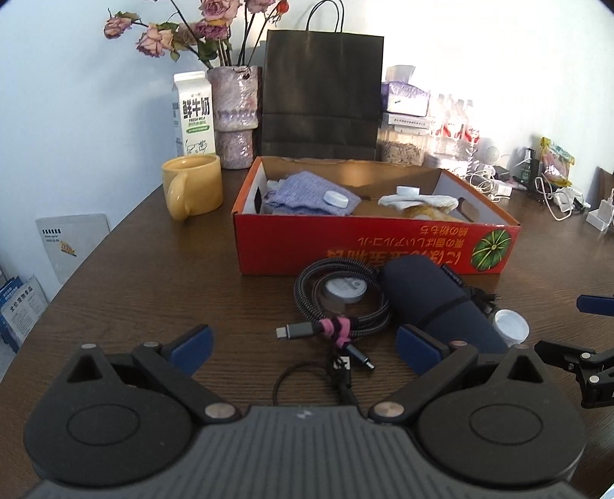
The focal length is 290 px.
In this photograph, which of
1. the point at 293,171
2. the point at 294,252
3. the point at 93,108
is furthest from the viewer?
the point at 93,108

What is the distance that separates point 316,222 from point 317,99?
419 millimetres

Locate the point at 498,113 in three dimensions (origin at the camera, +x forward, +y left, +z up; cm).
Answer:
(64.1, -56.6, 40.5)

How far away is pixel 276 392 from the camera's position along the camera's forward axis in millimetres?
182

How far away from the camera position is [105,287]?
26.3 cm

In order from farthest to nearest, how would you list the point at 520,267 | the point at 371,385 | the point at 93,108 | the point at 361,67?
the point at 93,108
the point at 361,67
the point at 520,267
the point at 371,385

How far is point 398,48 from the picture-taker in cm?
56.7

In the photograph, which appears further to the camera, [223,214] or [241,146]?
[241,146]

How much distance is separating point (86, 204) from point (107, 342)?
0.837 metres

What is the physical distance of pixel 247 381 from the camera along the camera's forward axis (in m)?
0.189

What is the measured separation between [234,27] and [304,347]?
2.267 ft

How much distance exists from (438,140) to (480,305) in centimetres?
55.9

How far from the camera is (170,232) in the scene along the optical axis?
370 mm

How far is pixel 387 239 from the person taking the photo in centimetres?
27.2

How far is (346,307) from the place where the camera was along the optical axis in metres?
0.257

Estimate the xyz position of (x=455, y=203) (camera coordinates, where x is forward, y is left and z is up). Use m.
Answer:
(0.312, -0.178, 0.056)

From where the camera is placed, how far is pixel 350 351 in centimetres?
20.3

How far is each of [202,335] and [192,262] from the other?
21.1 centimetres

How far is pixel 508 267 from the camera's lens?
327mm

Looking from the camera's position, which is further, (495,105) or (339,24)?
(495,105)

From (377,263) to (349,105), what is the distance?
420 millimetres

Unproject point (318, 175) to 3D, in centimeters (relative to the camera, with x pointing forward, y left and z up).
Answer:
(46.1, -1.9, 12.1)
